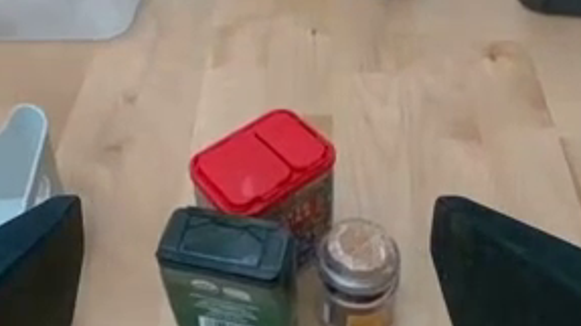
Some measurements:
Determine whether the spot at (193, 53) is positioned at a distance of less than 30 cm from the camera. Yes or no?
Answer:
no
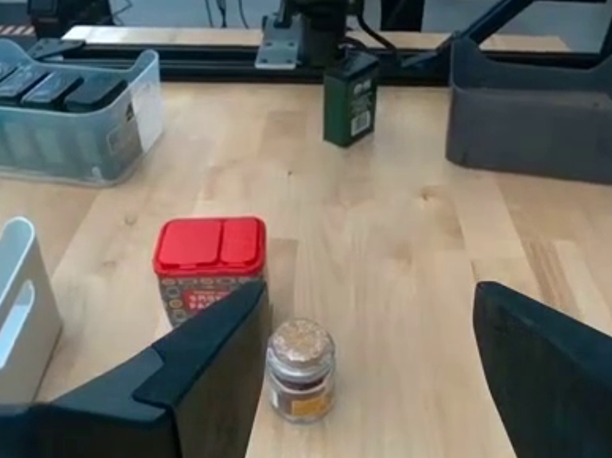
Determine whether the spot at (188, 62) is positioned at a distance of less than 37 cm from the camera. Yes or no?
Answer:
no
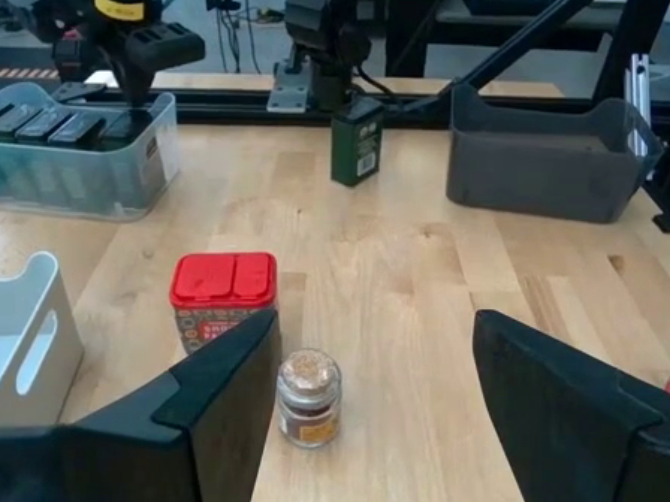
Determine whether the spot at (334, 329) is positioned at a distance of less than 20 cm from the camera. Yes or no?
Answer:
no
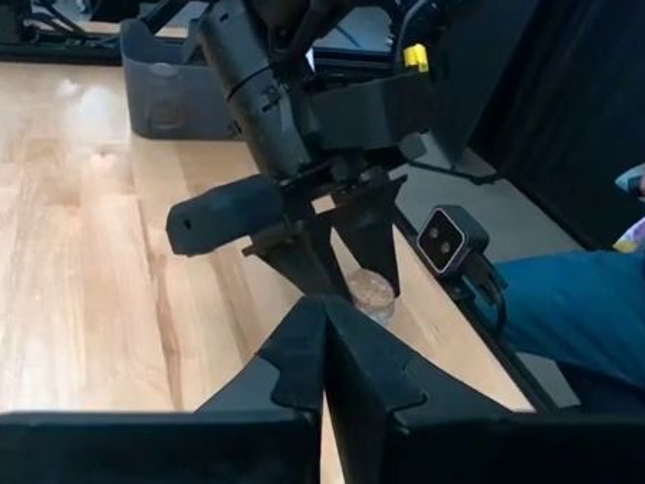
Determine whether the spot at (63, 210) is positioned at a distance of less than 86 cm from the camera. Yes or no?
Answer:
yes
